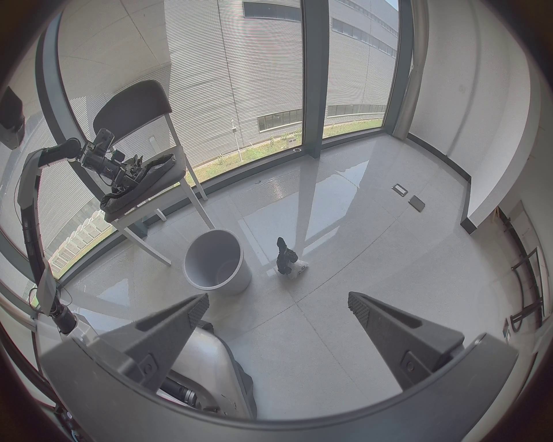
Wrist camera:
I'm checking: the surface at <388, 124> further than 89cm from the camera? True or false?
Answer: True
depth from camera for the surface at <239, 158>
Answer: 106.3cm
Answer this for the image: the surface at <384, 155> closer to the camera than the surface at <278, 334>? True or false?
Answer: False
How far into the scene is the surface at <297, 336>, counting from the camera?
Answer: 49.6cm
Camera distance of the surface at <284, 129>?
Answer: 107.2cm
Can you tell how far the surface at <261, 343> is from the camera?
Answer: 48.9cm
